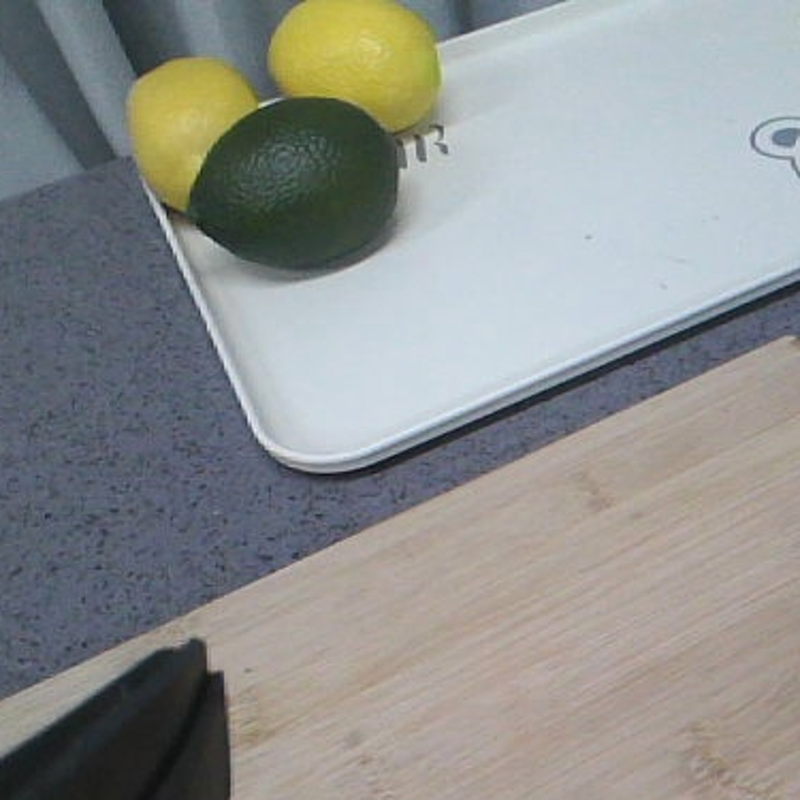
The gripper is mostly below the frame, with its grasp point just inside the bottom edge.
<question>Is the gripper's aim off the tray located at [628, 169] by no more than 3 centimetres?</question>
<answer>No.</answer>
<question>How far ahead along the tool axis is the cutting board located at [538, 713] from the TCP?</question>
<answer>14.2 centimetres.</answer>
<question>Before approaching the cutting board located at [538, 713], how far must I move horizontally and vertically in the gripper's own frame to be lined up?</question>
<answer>Right by 0.4 centimetres; down by 8.7 centimetres.</answer>
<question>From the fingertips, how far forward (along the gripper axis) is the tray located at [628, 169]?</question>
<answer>39.1 centimetres.</answer>
